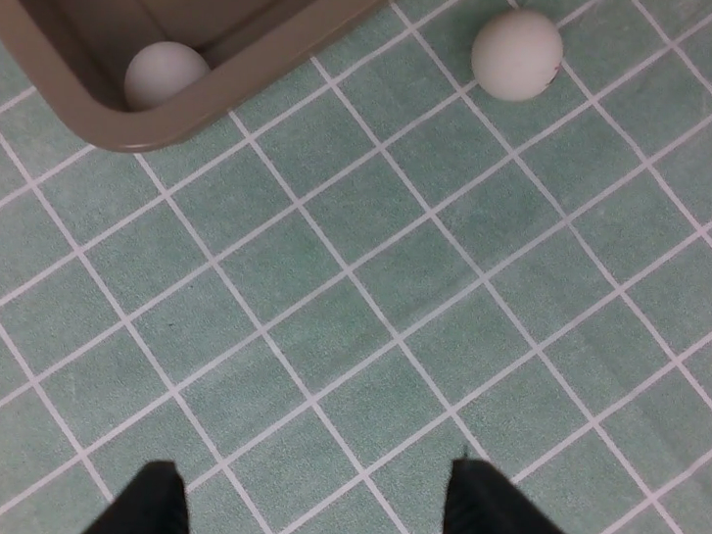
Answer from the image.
When you look at this photo, can you tell me which of the two, point (x=91, y=140) or point (x=372, y=35), is positioned farther away from the camera that took it? Reply in plain English.

Between point (x=91, y=140) and point (x=372, y=35), the object deeper in the scene is point (x=372, y=35).

When you look at this photo, can you tell me which of the two, point (x=452, y=81) or point (x=77, y=531), is positioned farther away from the camera that took it? Reply in plain English.

Between point (x=452, y=81) and point (x=77, y=531), the object deeper in the scene is point (x=452, y=81).

What's the distance to point (x=710, y=392) from the camera position? Reply in plain English.

The depth of point (x=710, y=392) is 39.3cm.

Is point (x=313, y=494) more distant from the camera than 60cm?

No

